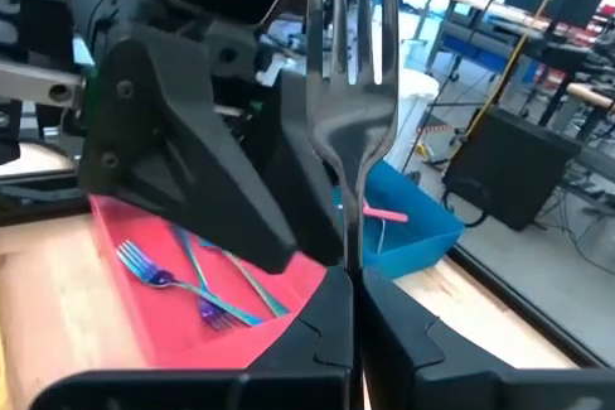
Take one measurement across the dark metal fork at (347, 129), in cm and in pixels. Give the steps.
True size: about 2.2 cm
Endpoints: (311, 129), (396, 129)
Size in pixels = 396 - 311 = 85 px
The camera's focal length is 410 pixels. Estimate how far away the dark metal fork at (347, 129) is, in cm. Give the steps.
Depth = focal length * true size / size in pixels = 410 * 2.2 / 85 = 10.6 cm
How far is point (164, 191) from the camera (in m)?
0.13
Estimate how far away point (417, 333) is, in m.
0.07
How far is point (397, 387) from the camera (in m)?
0.07
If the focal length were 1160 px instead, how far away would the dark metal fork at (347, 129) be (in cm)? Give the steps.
Depth = focal length * true size / size in pixels = 1160 * 2.2 / 85 = 30.0 cm
